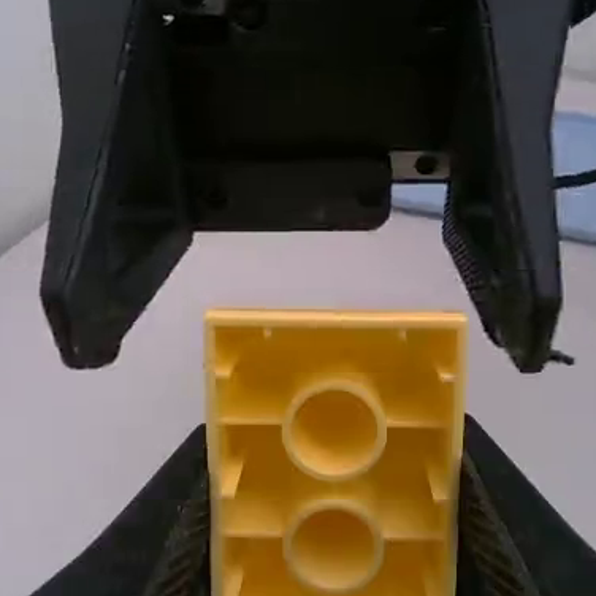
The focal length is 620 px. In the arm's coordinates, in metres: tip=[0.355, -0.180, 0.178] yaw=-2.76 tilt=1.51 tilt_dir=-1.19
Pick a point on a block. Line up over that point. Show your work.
Block: pixel (336, 450)
Spot straight below the gripper: (333, 451)
Gap right in the picture ~ 0.000 m
Gap up in the picture ~ -0.010 m
Picture right, in the arm's axes = (cos(yaw), sin(yaw)) = (cos(-2.76), sin(-2.76)) = (-0.928, -0.372)
Picture up, in the arm's axes = (-sin(yaw), cos(yaw)) = (0.372, -0.928)
Move = gap right * picture right + gap up * picture up = 0.000 * (-0.928, -0.372) + (-0.010) * (0.372, -0.928) = (-0.004, 0.009) m
New position = tip + move = (0.355, -0.180) + (-0.004, 0.009) = (0.351, -0.171) m
Distance to move = sqrt((-0.004)**2 + 0.009**2) = 0.010 m
Lined up before the move (within 0.02 m)? 0.010 < 0.02, so yes
